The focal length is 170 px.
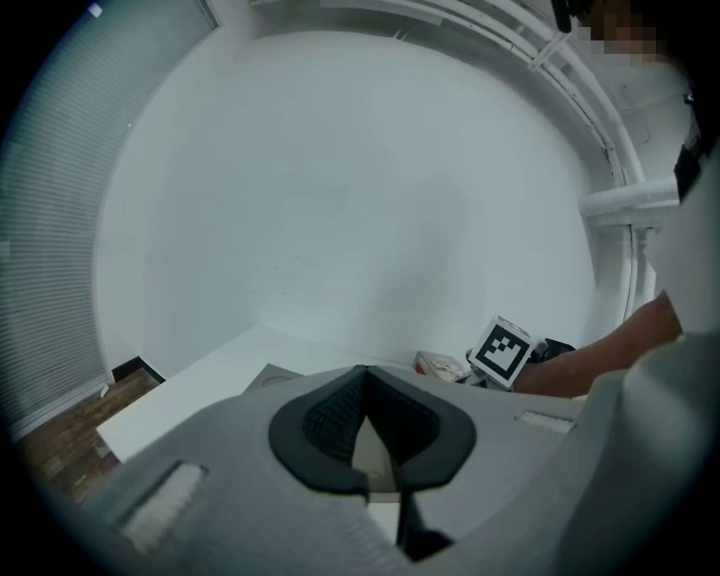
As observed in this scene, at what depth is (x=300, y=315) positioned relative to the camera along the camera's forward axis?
615 mm

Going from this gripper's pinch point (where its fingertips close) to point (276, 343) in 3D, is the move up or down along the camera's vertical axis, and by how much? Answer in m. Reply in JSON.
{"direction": "down", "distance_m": 0.143}

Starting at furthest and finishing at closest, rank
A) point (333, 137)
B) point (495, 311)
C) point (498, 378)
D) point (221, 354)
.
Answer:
point (495, 311) → point (333, 137) → point (221, 354) → point (498, 378)

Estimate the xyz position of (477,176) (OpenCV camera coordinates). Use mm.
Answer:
(484, -460, 557)

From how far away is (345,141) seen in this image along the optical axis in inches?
21.03

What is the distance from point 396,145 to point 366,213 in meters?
0.312

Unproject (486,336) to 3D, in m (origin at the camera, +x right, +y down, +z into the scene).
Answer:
(0.164, 0.068, 0.190)

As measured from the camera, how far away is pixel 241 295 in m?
0.594

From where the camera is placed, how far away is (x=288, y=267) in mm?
589

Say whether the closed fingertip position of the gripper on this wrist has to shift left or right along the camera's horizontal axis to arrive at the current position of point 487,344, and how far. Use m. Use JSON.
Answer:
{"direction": "right", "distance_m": 0.155}

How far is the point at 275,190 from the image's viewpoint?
1.798 ft

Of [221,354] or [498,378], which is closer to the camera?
[498,378]

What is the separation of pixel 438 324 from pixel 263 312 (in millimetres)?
688

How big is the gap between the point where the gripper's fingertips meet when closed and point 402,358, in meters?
0.609

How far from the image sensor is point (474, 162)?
550 millimetres

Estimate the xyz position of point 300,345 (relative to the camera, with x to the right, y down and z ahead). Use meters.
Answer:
(-0.216, 0.214, 0.564)

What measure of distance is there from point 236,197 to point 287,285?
1.376 ft

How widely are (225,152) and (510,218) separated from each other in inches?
51.01

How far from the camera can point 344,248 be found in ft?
1.922

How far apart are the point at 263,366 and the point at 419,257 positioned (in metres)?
0.605

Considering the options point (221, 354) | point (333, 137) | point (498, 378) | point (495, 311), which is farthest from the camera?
point (495, 311)

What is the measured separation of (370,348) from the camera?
0.638 metres

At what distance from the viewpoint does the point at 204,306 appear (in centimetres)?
59.0

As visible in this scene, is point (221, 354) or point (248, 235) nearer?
point (221, 354)

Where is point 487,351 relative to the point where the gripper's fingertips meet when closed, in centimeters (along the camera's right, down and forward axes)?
(15.4, 3.2, 7.2)

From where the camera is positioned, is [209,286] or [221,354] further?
[209,286]

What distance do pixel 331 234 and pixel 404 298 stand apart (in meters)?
0.351
